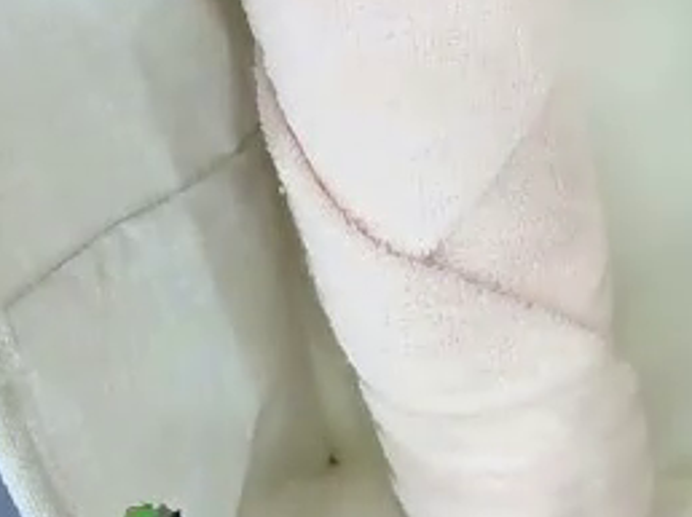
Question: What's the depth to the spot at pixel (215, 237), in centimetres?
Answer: 26.0 centimetres

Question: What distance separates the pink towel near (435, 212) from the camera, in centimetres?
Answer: 21.2 centimetres

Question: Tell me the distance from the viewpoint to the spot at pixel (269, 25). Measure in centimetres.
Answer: 20.3 centimetres

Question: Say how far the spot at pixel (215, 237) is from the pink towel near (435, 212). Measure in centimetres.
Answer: 7.2 centimetres

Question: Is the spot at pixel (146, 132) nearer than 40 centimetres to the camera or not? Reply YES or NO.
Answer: YES

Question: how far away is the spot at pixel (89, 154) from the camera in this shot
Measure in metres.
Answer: 0.218 metres

